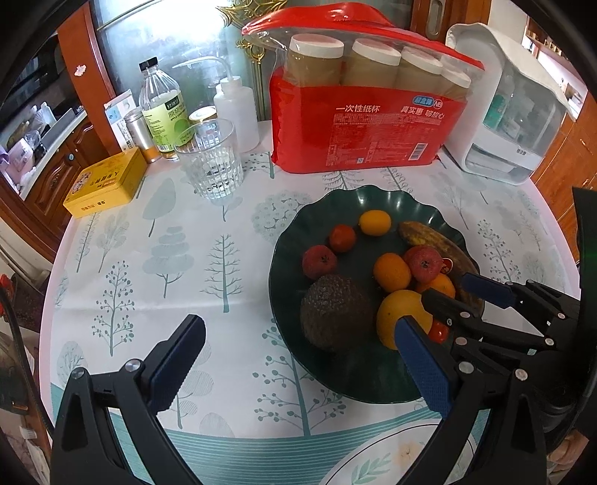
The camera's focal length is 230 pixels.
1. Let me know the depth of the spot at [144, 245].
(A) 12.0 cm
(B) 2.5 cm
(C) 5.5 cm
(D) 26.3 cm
D
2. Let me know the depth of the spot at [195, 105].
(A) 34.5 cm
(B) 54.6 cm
A
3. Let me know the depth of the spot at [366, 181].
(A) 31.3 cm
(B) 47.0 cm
A
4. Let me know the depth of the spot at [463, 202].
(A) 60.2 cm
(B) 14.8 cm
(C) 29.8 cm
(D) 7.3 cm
C
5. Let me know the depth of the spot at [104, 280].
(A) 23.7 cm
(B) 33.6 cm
A
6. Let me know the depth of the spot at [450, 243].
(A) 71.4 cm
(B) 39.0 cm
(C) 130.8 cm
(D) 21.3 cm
D
